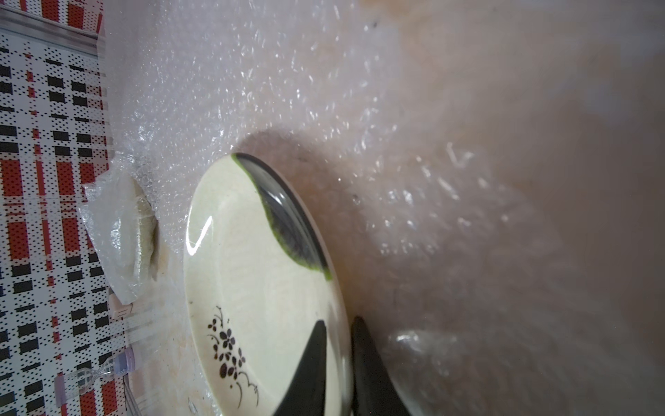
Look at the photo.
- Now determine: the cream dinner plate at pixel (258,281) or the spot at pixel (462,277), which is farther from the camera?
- the cream dinner plate at pixel (258,281)
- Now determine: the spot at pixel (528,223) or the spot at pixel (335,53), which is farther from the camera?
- the spot at pixel (335,53)
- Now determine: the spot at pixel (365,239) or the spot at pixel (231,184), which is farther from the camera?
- the spot at pixel (231,184)
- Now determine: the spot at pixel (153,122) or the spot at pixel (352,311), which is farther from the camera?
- the spot at pixel (153,122)
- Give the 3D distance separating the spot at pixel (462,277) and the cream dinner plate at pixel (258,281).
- 10.6 cm
